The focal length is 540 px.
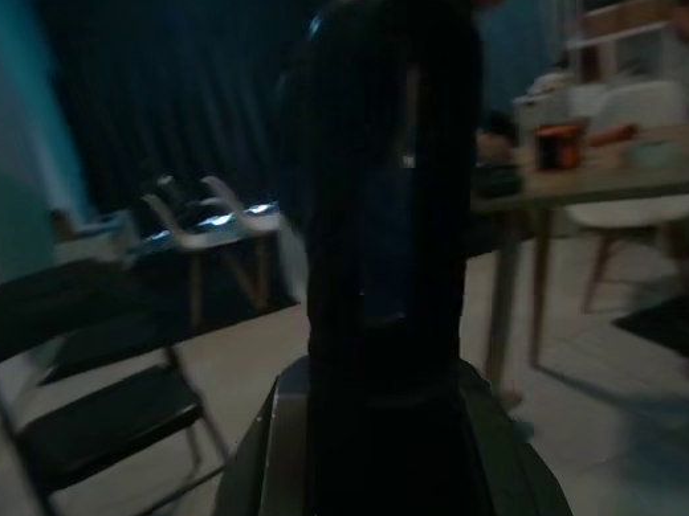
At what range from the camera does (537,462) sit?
7.6 cm

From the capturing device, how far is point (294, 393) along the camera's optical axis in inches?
3.21

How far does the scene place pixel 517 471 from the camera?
74mm

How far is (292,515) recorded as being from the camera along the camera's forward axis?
6.7 centimetres

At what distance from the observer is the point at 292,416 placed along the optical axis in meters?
0.078

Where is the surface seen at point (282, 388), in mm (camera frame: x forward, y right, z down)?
(82, -9, 20)

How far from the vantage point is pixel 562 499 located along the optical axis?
74 mm

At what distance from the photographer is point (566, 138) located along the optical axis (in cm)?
113.5

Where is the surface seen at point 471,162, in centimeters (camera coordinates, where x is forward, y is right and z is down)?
(7.7, 1.8, -1.4)

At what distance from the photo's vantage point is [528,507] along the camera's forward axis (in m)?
0.070

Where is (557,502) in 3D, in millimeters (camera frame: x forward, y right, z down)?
(72, 28, 33)

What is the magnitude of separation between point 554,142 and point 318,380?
1.178 m

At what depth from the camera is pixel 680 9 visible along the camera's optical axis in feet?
4.207
